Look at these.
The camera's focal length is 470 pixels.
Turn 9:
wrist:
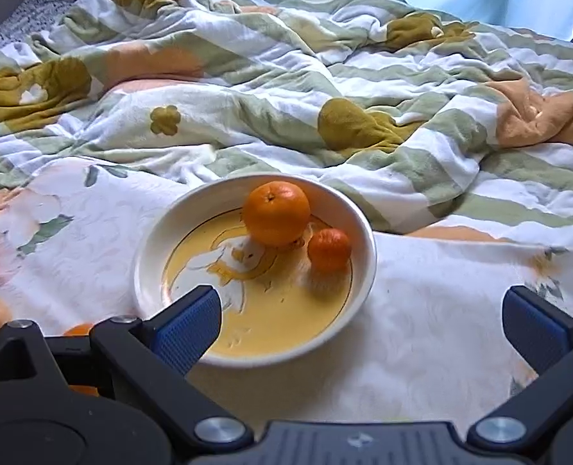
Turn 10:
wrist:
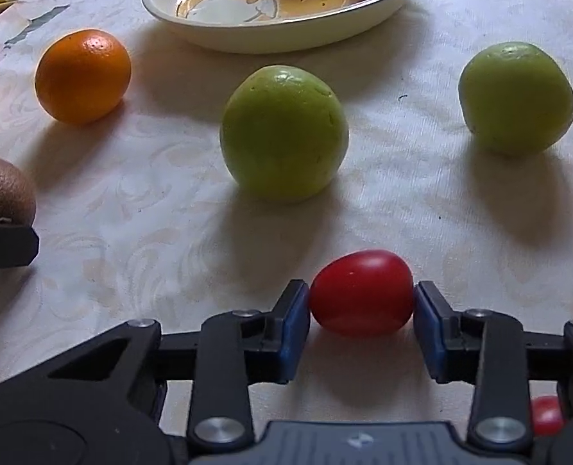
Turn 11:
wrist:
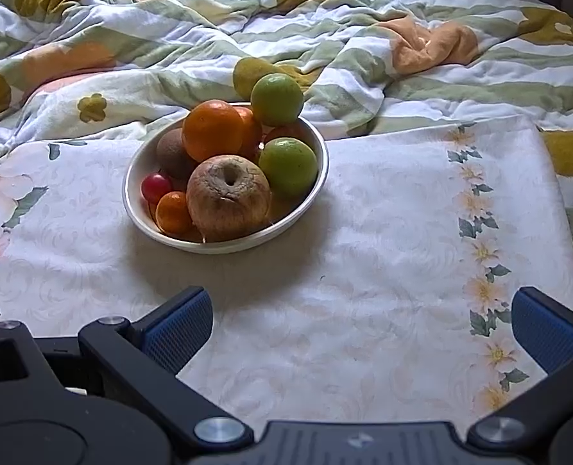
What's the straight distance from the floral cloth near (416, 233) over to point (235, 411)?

21.2 centimeters.

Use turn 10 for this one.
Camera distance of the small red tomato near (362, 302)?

13.0 centimeters.

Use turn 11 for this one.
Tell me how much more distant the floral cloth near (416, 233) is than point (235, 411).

8.3 centimeters.

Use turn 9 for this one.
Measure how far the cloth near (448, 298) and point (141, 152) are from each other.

64.7 centimeters.

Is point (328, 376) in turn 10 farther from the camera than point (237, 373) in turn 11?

No.

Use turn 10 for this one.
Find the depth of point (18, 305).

18.8 centimeters.

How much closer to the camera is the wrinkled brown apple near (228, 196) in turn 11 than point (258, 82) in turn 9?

56.7 centimeters.

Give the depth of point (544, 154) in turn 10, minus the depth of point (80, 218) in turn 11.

-26.6 centimeters.

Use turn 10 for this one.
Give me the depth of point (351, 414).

14.5 centimeters.

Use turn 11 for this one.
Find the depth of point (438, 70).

89.1 centimeters.

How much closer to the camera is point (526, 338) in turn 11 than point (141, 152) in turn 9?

72.3 centimeters.

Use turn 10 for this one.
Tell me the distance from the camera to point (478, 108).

18.2 centimeters.

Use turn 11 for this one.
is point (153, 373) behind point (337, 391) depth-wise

No.

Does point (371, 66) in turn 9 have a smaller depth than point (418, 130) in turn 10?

No.

